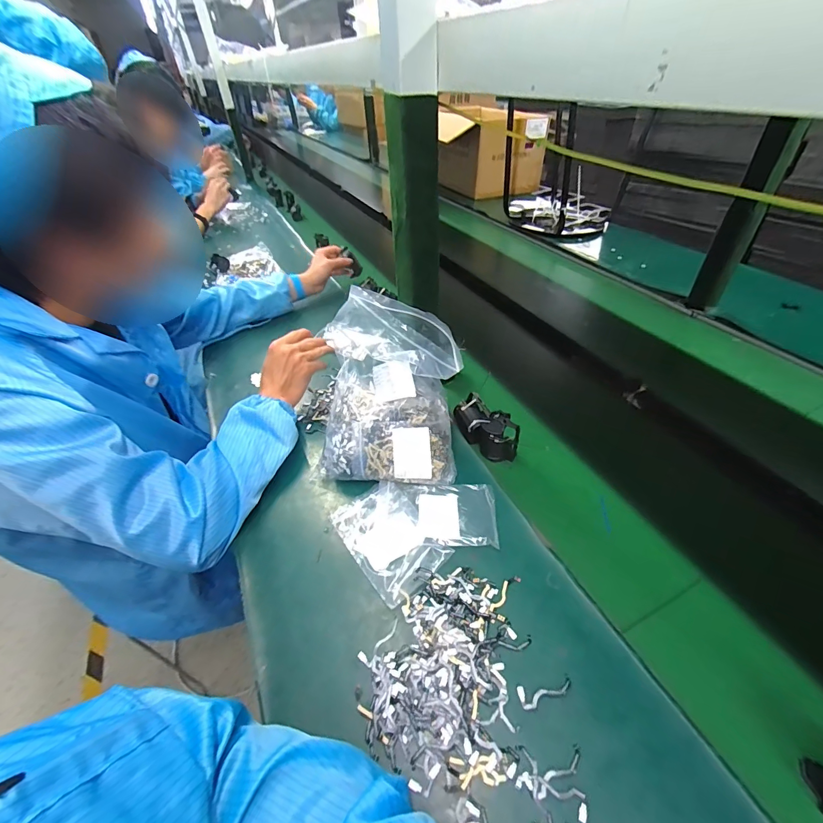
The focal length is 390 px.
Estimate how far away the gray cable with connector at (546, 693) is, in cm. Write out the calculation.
Opposite edges: (516, 693), (571, 684)
Actual span: about 5.1 cm
Span in the image = sqrt((571 - 516)^2 + (693 - 684)^2) = 56 px
Depth = focal length * actual span / span in the image = 390 * 5.1 / 56 = 35.5 cm
